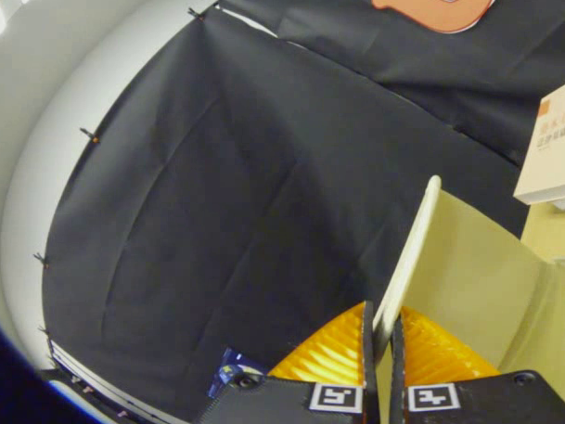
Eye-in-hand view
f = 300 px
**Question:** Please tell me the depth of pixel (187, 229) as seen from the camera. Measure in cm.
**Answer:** 98cm.

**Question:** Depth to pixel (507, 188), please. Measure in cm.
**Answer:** 79cm.

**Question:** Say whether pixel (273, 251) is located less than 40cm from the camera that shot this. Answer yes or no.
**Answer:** No.

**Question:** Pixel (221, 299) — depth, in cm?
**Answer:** 95cm.

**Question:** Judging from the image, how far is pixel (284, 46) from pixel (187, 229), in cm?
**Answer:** 84cm.

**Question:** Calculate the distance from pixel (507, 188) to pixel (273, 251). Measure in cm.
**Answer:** 82cm.

